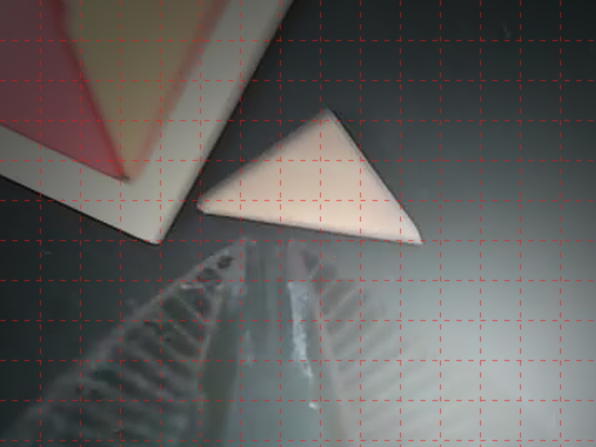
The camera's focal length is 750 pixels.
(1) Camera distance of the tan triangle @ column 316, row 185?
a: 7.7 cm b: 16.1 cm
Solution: b
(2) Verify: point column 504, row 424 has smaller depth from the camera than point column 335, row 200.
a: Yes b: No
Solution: a
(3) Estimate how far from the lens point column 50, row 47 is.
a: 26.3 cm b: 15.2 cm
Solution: b
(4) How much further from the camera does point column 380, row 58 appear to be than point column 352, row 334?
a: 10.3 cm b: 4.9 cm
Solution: b
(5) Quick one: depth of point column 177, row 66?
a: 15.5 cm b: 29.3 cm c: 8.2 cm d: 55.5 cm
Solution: a
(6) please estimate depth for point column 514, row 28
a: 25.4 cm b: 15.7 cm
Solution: b
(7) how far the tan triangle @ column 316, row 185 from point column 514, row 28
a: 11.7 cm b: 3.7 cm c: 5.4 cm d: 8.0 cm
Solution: c
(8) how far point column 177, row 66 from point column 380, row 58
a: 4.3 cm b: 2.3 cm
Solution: a
